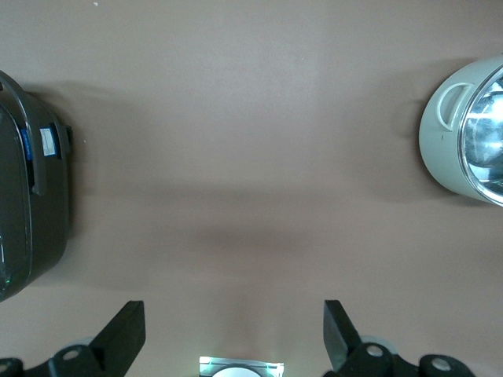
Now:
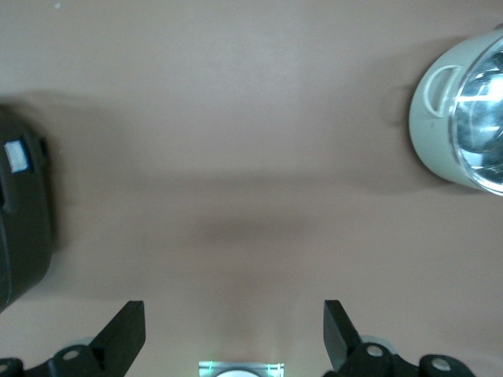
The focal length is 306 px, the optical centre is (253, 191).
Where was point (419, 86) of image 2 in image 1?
[430, 100]
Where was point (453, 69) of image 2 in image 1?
[465, 86]
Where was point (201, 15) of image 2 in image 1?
[230, 21]
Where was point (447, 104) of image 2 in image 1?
[458, 119]
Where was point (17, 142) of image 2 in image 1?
[49, 128]
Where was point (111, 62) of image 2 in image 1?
[141, 59]
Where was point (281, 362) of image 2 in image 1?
[281, 361]
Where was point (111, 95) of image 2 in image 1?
[138, 90]
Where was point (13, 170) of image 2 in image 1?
[44, 153]
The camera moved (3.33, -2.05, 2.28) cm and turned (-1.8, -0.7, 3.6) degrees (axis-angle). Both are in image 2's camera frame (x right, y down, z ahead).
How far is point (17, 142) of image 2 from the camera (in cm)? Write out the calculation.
In image 1: (49, 128)
Lens distortion: small
With the camera's turn undone = (49, 128) rotated by (1.8, 0.7, -3.6) degrees = (49, 131)
Disparity in x = 49 − 17 = 32 px
Pixels from centre = 49 − 253 = -204 px
Depth = (focal length × move right − pixels from centre × move ahead) / disparity = (306 × 3.33 − (-204) × 2.28) / 32 = (1018.98 − (-465.12)) / 32 = 1484.1 / 32 = 46.4 cm
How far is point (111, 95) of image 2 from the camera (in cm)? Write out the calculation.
In image 1: (138, 90)
Lens distortion: small
With the camera's turn undone = (138, 90) rotated by (1.8, 0.7, -3.6) degrees = (135, 87)
Disparity in x = 135 − 111 = 24 px
Pixels from centre = 135 − 253 = -118 px
Depth = (focal length × move right − pixels from centre × move ahead) / disparity = (306 × 3.33 − (-118) × 2.28) / 24 = (1018.98 − (-269.04)) / 24 = 1288.02 / 24 = 53.7 cm
